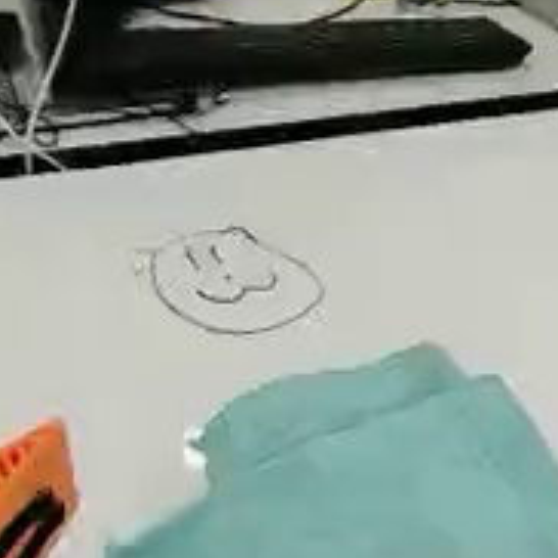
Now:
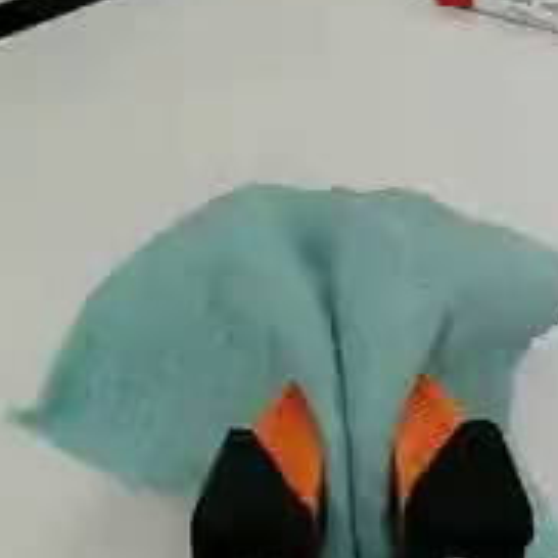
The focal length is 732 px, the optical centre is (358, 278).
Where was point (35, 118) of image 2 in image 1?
[419, 178]
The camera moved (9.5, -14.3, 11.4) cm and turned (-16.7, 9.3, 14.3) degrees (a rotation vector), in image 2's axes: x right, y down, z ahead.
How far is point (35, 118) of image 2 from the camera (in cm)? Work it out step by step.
Match in image 1: (419, 178)
Lens distortion: small
Corrected for the turn = (419, 178) rotated by (16.7, -9.3, -14.3) degrees = (243, -52)
Disparity in x = 243 - 35 = 208 px
Pixels from centre = 243 - 358 = -115 px
Depth = (focal length * move right - pixels from centre * move ahead) / disparity = (732 * 9.5 - (-115) * 11.4) / 208 = (6954 - (-1311)) / 208 = 8265 / 208 = 39.7 cm
